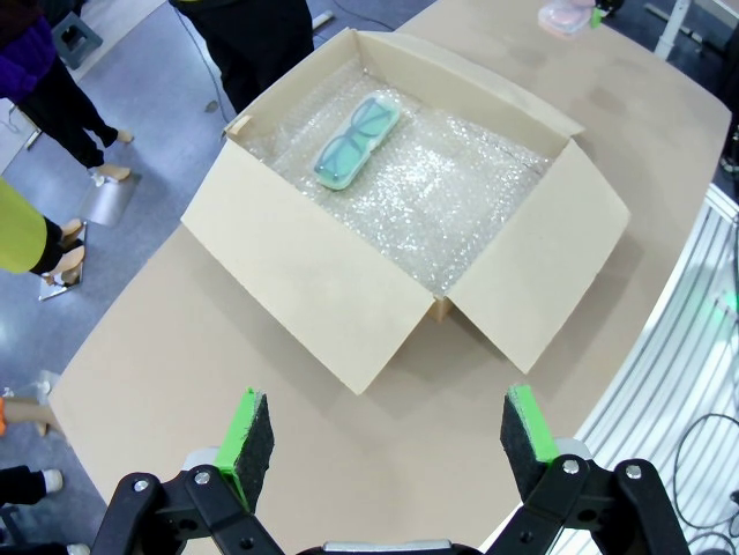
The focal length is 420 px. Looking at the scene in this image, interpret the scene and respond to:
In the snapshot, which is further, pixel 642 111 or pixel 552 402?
pixel 642 111

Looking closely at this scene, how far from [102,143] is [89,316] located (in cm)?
100.5

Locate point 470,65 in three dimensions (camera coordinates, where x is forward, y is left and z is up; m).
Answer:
(0.555, -0.151, 0.325)

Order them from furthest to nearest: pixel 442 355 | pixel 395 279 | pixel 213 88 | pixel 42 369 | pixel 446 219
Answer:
pixel 213 88, pixel 42 369, pixel 446 219, pixel 442 355, pixel 395 279

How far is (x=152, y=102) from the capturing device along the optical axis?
201.5 centimetres

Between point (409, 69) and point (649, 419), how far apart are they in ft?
2.145

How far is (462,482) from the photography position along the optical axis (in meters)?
0.430

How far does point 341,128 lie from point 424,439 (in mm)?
423

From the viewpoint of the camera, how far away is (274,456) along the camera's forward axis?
0.466 metres

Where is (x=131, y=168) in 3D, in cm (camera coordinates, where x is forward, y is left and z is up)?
(186.0, 122.3, 59.3)

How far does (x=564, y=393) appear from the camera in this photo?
0.446 m

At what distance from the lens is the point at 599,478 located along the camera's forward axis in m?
0.089

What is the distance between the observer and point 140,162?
6.114 feet

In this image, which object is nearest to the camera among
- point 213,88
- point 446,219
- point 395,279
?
point 395,279

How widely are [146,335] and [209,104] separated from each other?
1756mm

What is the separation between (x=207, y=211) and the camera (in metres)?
0.512

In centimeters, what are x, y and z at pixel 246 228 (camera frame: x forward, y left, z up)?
(48.4, 14.7, 6.6)

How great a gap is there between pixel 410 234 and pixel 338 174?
12.9cm

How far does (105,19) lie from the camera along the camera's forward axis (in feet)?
8.405

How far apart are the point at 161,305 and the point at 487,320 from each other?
0.443m

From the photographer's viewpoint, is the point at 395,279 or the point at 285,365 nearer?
the point at 395,279

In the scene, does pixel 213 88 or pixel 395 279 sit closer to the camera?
pixel 395 279

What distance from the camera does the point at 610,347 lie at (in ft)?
1.489
